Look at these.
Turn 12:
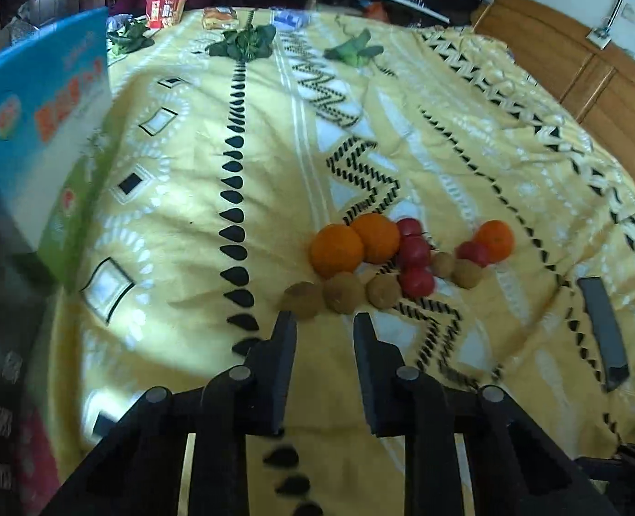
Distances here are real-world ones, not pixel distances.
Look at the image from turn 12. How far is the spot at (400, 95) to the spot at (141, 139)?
16.0 inches

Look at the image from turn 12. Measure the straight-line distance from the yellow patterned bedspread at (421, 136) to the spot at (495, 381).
12.6 inches

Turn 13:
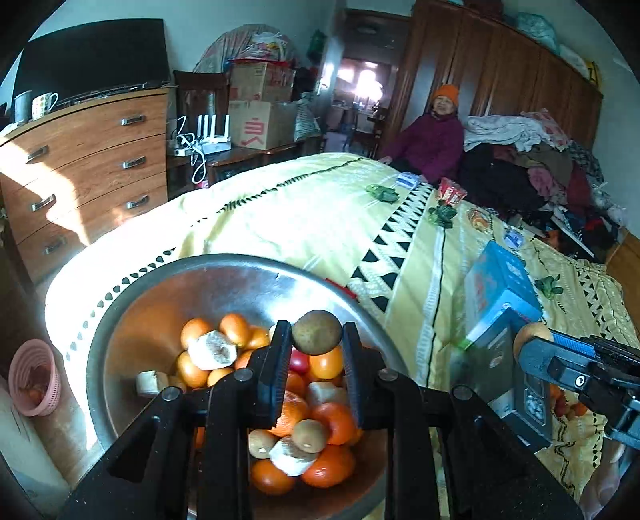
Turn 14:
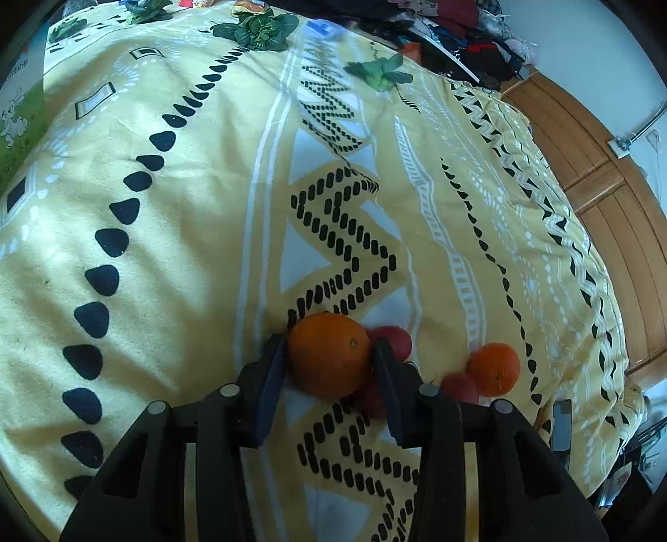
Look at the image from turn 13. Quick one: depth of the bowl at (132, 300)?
6.7 inches

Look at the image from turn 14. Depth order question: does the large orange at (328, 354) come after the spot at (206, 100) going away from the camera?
No

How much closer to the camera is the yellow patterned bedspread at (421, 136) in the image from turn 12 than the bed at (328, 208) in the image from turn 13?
10.0 inches

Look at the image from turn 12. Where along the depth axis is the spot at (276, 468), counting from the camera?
4.4 inches

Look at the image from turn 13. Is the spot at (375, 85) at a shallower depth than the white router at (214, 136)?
No

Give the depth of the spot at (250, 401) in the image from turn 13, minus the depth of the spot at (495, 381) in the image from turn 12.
-3.8 inches

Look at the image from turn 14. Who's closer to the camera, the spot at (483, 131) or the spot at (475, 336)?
The spot at (475, 336)

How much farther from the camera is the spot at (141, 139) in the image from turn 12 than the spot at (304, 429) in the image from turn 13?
3.3 inches

